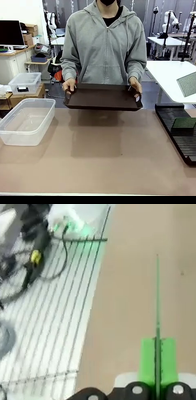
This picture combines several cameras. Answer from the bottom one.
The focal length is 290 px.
The actual distance between the spot at pixel (64, 281) and the spot at pixel (16, 313) is close to 7 inches.
In terms of distance to the camera, between the spot at pixel (145, 316) and the spot at pixel (101, 212) the larger belongs to the spot at pixel (101, 212).
Looking through the camera, the spot at pixel (16, 313) is about 35 inches away.
The estimated depth of the spot at pixel (64, 281) from the camera is 35 inches.
Given the spot at pixel (16, 325) and the spot at pixel (104, 219), the farther one from the lens is the spot at pixel (104, 219).
The picture puts the spot at pixel (87, 241) at a depth of 36 inches.
Straight-line distance, the spot at pixel (16, 325) to the spot at pixel (145, 316): 19 inches.
The estimated distance from the spot at pixel (87, 241) to the spot at pixel (104, 219) is 6 inches.
